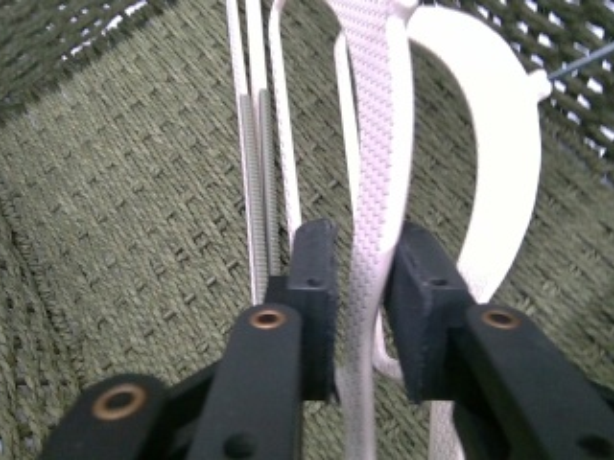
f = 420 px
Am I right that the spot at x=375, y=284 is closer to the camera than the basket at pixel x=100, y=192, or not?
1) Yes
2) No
1

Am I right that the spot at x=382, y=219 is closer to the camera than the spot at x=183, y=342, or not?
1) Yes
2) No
1

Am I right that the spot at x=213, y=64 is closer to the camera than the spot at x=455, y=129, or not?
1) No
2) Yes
1

